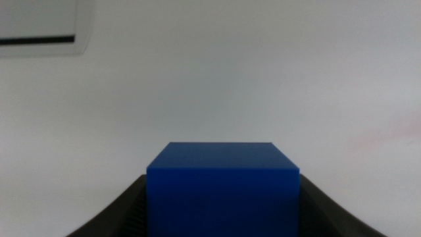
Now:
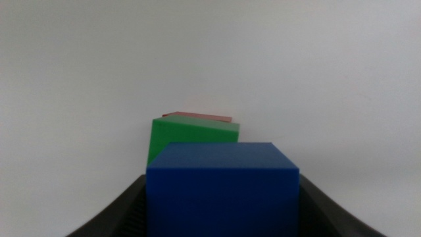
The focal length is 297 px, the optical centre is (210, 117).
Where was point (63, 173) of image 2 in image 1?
[76, 205]
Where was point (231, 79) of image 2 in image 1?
hidden
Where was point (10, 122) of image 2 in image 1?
[46, 159]
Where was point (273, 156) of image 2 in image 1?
on the gripper
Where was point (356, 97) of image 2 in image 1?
hidden
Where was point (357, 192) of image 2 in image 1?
out of view
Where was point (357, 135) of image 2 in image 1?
hidden
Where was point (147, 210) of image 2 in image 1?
on the gripper
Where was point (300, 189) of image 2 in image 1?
on the gripper
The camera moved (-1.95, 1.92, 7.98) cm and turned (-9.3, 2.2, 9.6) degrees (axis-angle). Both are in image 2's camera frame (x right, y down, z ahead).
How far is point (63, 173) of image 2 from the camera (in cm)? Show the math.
Match in image 1: (76, 205)
Lens distortion: small
With the camera's turn undone = (76, 205) rotated by (9.3, -2.2, -9.6) degrees = (80, 177)
Disparity in x = 80 − 63 = 17 px
Pixels from centre = 80 − 210 = -130 px
Depth = (focal length × move right − pixels from centre × move ahead) ÷ disparity = (297 × (-1.95) − (-130) × 7.98) ÷ 17 = (-579.15 − (-1037.4)) ÷ 17 = 458.25 ÷ 17 = 27.0 cm
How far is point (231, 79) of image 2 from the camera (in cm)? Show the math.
Match in image 1: hidden, so can't triangulate
Depth by eye ≈ 25.8 cm
